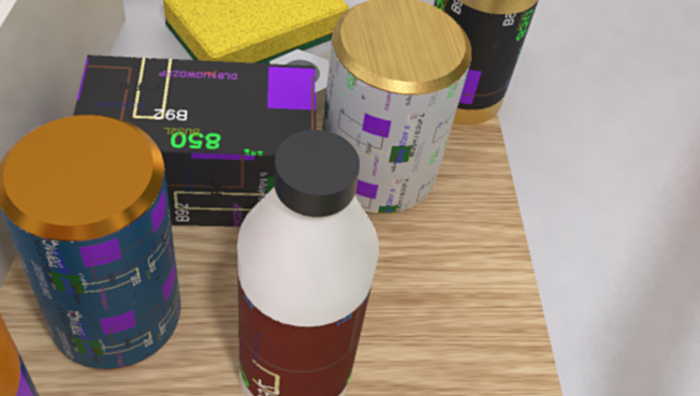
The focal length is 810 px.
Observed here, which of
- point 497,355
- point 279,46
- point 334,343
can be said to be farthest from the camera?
point 279,46

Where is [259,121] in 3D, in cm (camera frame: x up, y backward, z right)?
(4.1, -43.4, -4.8)

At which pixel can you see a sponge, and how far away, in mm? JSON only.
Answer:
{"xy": [254, 13], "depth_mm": 549}

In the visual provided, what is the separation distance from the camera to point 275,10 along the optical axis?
553 mm

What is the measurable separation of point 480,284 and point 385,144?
3.98 inches

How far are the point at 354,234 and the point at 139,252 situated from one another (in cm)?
9.8

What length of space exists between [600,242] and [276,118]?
0.700 feet

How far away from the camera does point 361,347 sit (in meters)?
0.434

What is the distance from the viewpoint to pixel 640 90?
1.907ft

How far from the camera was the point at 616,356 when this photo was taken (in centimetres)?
44.7

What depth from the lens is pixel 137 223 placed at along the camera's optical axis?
1.084 ft

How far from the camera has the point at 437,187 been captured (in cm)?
50.5

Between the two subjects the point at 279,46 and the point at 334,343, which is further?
the point at 279,46

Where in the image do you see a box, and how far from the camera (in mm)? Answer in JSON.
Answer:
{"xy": [205, 125], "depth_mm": 429}

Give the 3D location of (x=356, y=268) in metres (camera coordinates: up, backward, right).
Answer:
(-0.027, -0.313, 0.003)

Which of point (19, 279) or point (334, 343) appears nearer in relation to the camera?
point (334, 343)

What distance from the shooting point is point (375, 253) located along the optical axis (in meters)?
0.324

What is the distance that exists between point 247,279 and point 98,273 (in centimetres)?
6.7

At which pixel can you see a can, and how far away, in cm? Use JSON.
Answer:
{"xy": [93, 237], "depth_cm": 32.0}

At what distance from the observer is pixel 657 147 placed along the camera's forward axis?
548 millimetres

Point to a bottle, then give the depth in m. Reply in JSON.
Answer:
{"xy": [304, 281], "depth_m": 0.306}
